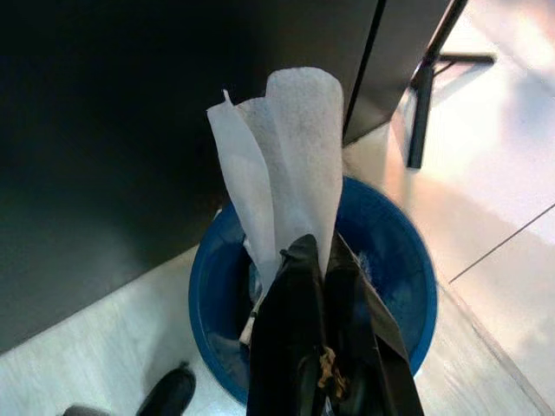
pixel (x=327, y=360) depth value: 0.06 meters
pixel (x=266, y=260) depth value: 0.12 meters
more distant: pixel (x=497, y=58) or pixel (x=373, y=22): pixel (x=497, y=58)
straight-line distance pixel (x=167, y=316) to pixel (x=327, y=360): 0.63 meters
